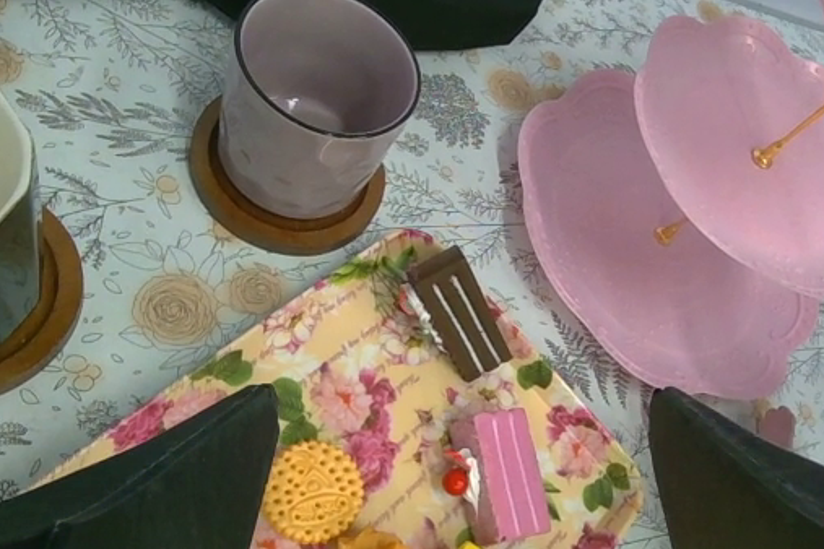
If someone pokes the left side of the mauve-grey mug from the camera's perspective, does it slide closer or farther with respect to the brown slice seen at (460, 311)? closer
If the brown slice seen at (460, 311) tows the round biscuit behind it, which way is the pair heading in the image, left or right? right
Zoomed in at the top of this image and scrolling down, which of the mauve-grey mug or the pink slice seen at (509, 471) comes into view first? the mauve-grey mug
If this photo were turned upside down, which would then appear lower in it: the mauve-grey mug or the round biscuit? the mauve-grey mug
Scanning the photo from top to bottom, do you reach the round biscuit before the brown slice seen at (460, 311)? no
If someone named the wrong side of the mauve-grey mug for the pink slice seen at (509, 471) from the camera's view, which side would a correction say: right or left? right
